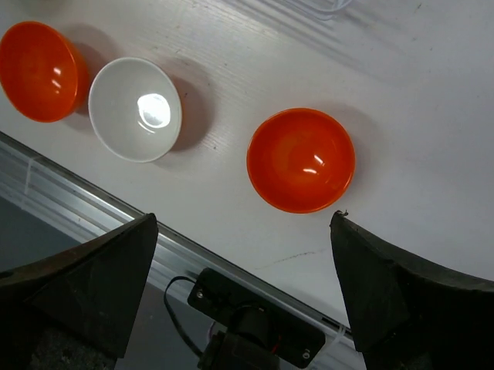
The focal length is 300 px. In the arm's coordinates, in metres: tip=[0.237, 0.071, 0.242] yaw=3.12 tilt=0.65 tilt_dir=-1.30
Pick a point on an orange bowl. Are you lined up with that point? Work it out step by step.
Orange bowl: pixel (301, 154)
Spot straight below the gripper: (290, 154)
Offset right in the image ≈ 0.011 m
Offset up in the image ≈ -0.001 m
Image right, in the arm's axes = (cos(yaw), sin(yaw)) = (cos(3.12), sin(3.12)) = (-1.000, 0.022)
Image up, in the arm's axes = (-sin(yaw), cos(yaw)) = (-0.022, -1.000)
Move = offset right × image right + offset up × image up = 0.011 × (-1.000, 0.022) + (-0.001) × (-0.022, -1.000) = (-0.011, 0.001) m
Target = tip + move = (0.237, 0.071) + (-0.011, 0.001) = (0.226, 0.072) m
Length of the move = √((-0.011)² + 0.001²) = 0.011 m
Lined up (within 0.02 m)? 0.011 < 0.02, so yes
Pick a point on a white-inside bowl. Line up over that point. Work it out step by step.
White-inside bowl: pixel (134, 100)
Spot straight below the gripper: (290, 154)
Offset right in the image ≈ -0.203 m
Offset up in the image ≈ 0.062 m
Image right, in the arm's axes = (cos(yaw), sin(yaw)) = (cos(3.12), sin(3.12)) = (-1.000, 0.022)
Image up, in the arm's axes = (-sin(yaw), cos(yaw)) = (-0.022, -1.000)
Move = offset right × image right + offset up × image up = -0.203 × (-1.000, 0.022) + 0.062 × (-0.022, -1.000) = (0.202, -0.066) m
Target = tip + move = (0.237, 0.071) + (0.202, -0.066) = (0.439, 0.005) m
Length of the move = √(0.202² + (-0.066)²) = 0.213 m
Lined up before the move (within 0.02 m)? 0.213 ≥ 0.02, so no
